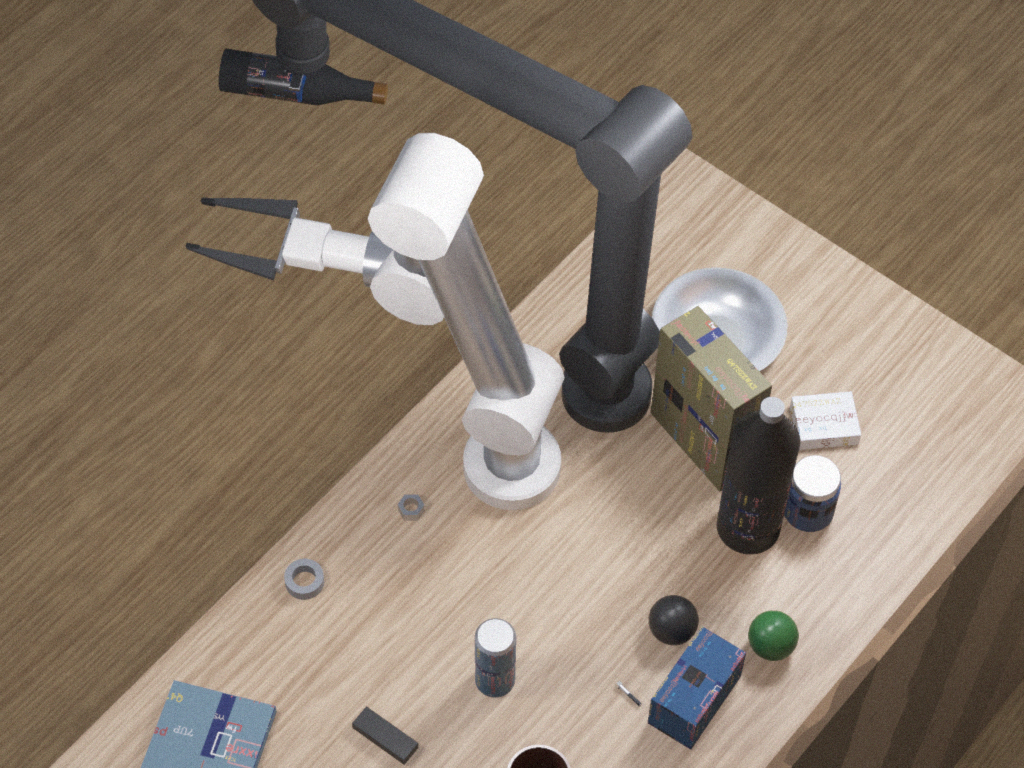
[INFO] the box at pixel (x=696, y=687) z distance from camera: 9.6 ft
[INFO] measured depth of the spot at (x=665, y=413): 10.4 ft
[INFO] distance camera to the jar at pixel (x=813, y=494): 10.0 ft
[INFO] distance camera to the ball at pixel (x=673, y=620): 9.8 ft
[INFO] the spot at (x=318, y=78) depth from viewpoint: 10.3 ft
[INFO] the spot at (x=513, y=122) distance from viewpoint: 14.3 ft
